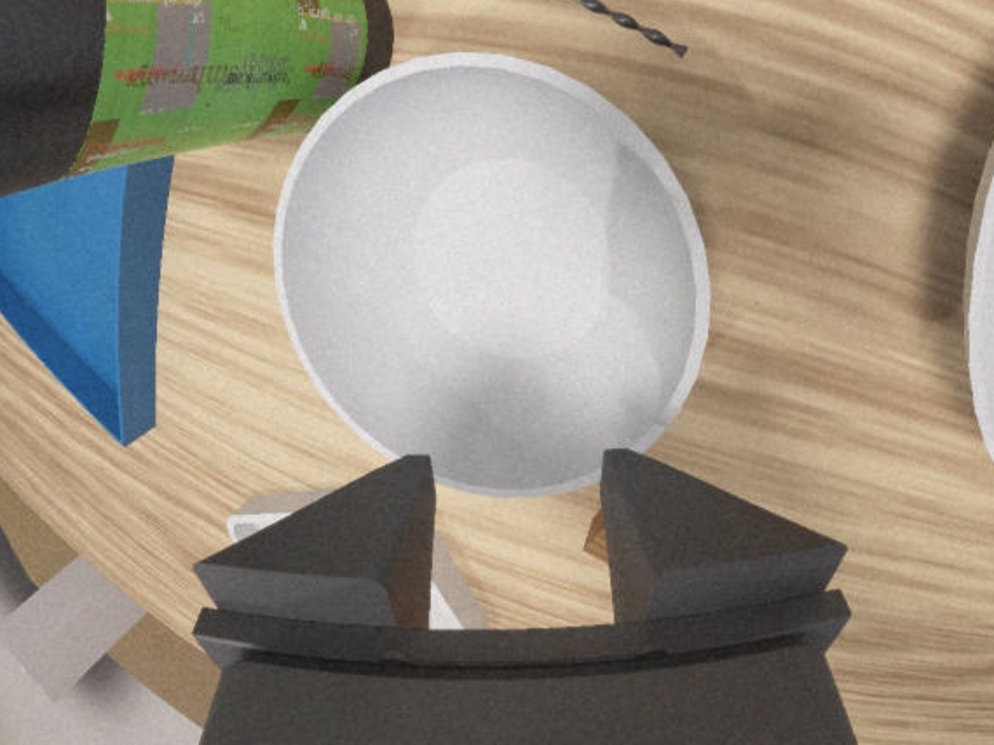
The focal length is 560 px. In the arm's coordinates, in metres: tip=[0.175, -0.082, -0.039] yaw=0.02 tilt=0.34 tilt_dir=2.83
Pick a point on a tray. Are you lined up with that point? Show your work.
Tray: pixel (70, 283)
Where the gripper would land: (576, 360)
Error right in the image ≈ -0.281 m
Error up in the image ≈ 0.008 m
Image right, in the arm's axes = (cos(yaw), sin(yaw)) = (cos(0.02), sin(0.02)) = (1.000, 0.020)
Image up, in the arm's axes = (-sin(yaw), cos(yaw)) = (-0.020, 1.000)
Move = error right × image right + error up × image up = -0.281 × (1.000, 0.020) + 0.008 × (-0.020, 1.000) = (-0.281, 0.002) m
Goal = tip + move = (0.175, -0.082) + (-0.281, 0.002) = (-0.106, -0.080) m
Length of the move = √((-0.281)² + 0.002²) = 0.281 m
Lined up (within 0.02 m)? 0.281 ≥ 0.02, so no
